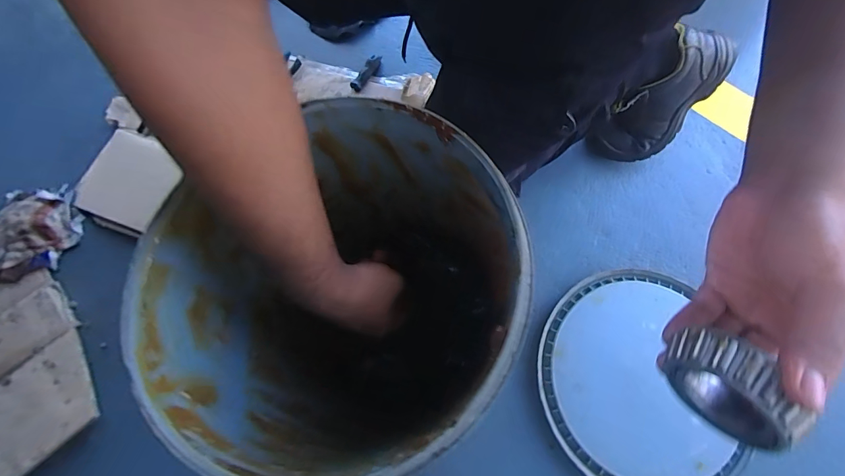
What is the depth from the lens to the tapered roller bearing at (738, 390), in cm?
22.0
